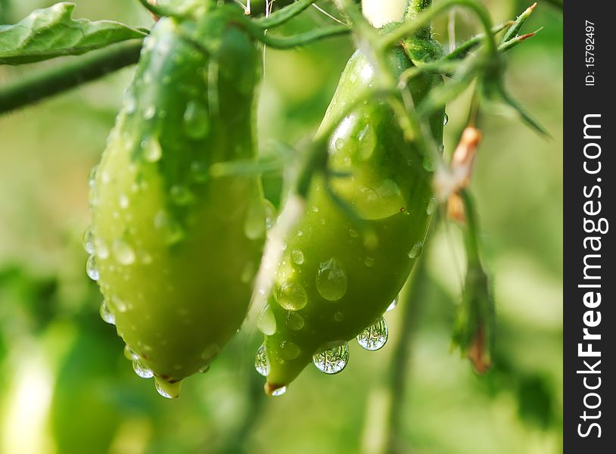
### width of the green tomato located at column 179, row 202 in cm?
2.8 centimeters

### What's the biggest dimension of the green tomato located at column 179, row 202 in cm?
6.1 centimeters

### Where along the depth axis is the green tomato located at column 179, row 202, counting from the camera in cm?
20.2 centimeters

